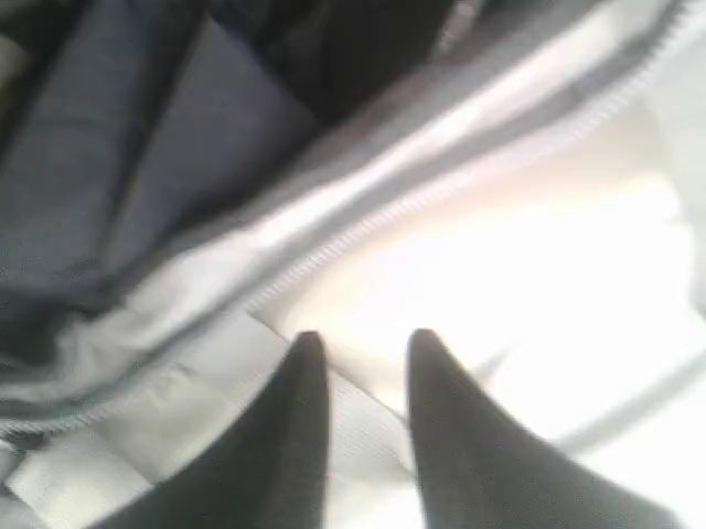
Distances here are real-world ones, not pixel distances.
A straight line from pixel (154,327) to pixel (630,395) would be 199 millimeters long.
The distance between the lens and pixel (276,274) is 200 millimeters.
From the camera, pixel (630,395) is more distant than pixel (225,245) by 53 millimeters.
